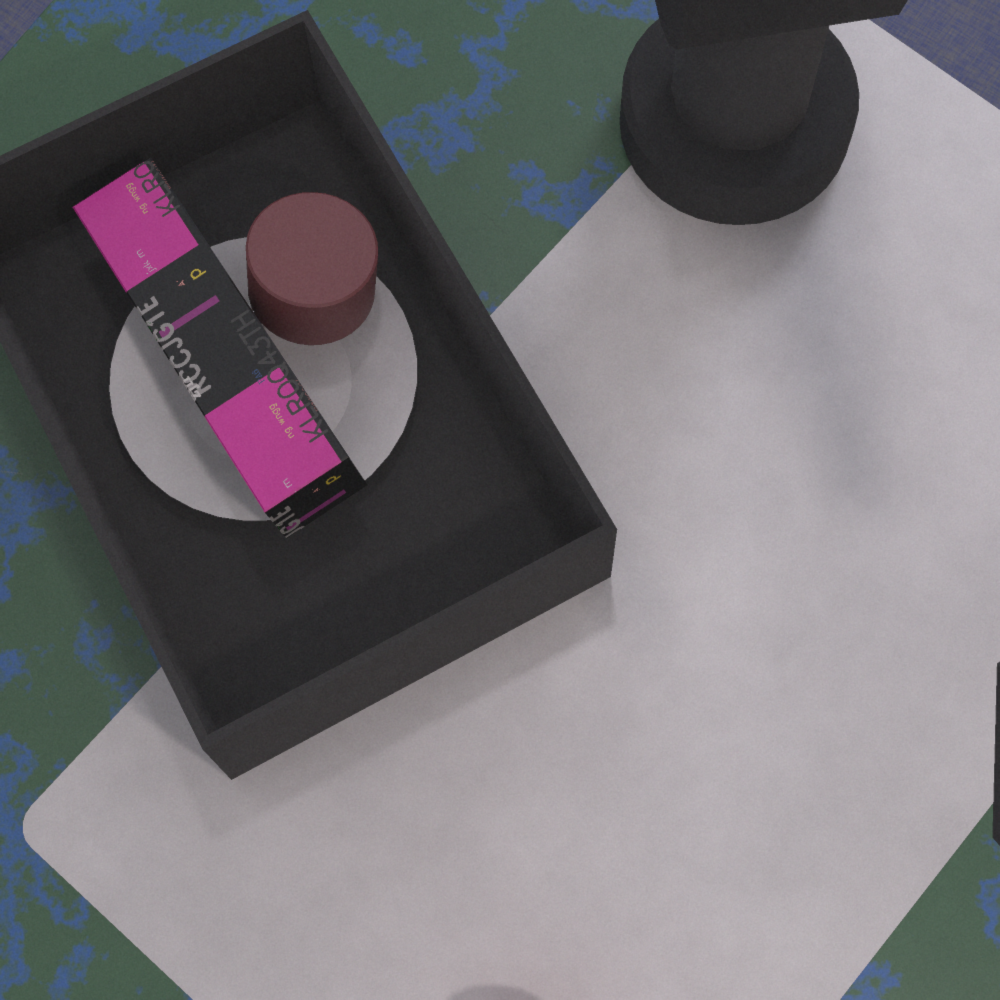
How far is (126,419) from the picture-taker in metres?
0.87

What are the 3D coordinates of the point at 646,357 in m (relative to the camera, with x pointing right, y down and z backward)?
(0.072, -0.070, -0.892)

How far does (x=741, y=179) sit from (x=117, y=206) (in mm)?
301

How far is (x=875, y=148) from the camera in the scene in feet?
3.04

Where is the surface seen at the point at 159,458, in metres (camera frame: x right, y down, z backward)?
(-0.162, -0.020, -0.863)

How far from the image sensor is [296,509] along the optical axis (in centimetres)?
81.1

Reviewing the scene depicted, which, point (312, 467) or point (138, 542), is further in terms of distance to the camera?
point (138, 542)

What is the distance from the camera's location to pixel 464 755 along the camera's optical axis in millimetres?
831

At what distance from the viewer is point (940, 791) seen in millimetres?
821

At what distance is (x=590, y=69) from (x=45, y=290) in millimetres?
302

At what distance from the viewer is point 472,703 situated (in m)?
0.84

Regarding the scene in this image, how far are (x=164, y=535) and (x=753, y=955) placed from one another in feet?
1.10

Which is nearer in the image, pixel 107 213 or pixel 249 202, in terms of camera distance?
pixel 107 213

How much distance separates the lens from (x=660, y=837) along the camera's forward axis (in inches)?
32.17

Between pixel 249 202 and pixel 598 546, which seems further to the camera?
pixel 249 202

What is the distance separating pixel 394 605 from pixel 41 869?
0.20 metres

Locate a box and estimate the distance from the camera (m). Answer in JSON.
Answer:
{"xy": [219, 349], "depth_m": 0.828}

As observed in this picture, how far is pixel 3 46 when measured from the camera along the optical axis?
73.67 inches
